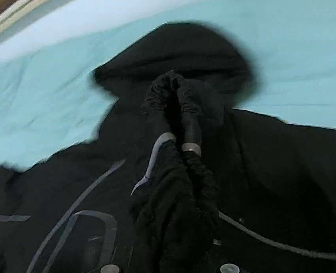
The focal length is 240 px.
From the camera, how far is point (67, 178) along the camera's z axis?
0.396 meters

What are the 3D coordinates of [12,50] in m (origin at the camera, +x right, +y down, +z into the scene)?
(-0.637, -0.372, 0.820)

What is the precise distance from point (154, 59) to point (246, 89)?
171 mm

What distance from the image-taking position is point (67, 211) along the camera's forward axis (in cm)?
35.2

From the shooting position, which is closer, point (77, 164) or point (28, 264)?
point (28, 264)

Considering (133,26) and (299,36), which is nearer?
(299,36)

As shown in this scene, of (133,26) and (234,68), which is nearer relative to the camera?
(234,68)

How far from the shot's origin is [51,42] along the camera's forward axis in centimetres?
78.8

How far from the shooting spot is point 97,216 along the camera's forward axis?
13.11 inches

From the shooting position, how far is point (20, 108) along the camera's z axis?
646 millimetres

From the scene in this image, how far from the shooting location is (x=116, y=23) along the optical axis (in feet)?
2.358

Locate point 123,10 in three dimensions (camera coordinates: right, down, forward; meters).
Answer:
(-0.136, -0.394, 0.681)

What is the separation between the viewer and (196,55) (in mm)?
394

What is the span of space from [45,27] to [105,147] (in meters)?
0.626

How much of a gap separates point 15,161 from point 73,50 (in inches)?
14.69

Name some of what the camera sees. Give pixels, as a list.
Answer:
- bunched sleeve cuff (179, 175)

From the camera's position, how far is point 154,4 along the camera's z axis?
65.8 cm

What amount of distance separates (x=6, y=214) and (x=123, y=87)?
1.070 feet
